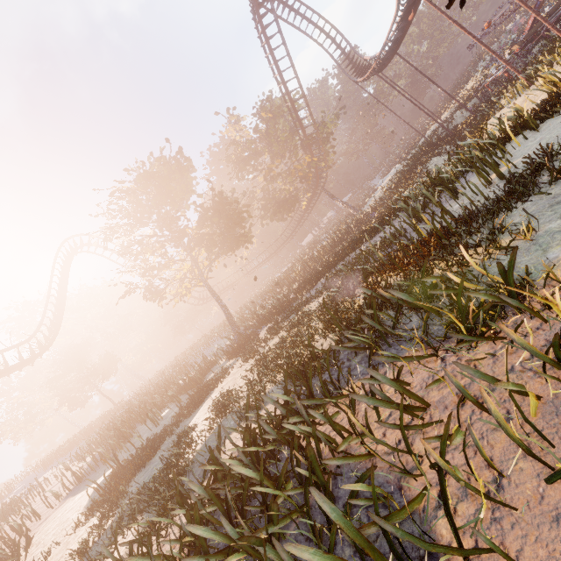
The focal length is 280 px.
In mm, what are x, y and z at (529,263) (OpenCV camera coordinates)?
(3428, -236, 3869)

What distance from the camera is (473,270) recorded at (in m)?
4.76

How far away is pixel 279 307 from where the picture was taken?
17.9 meters

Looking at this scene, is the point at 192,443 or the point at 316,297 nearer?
the point at 192,443

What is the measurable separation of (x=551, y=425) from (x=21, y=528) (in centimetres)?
2159

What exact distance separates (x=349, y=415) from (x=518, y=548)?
1.55m

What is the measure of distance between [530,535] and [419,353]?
241 cm

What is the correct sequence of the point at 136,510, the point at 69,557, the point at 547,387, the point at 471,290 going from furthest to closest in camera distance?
the point at 69,557
the point at 136,510
the point at 471,290
the point at 547,387

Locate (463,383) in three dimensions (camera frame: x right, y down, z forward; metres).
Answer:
(1.95, 1.10, 2.99)

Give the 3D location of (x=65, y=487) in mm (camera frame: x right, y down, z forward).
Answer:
(-11664, 11236, 15203)

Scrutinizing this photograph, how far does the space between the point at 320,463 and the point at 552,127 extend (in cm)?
978

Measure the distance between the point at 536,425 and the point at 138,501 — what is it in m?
9.50

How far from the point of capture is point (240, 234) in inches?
874

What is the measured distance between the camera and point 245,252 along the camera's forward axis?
251 ft

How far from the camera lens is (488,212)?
623 cm

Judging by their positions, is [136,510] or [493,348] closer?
[493,348]

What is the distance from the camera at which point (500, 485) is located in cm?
200

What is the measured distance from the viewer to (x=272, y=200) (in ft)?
115

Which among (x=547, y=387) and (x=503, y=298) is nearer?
(x=547, y=387)

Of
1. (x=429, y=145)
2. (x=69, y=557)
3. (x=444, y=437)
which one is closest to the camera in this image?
(x=444, y=437)

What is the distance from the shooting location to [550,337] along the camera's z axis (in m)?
2.71

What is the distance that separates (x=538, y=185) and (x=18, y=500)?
34.4 m

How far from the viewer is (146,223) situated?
19.8 meters
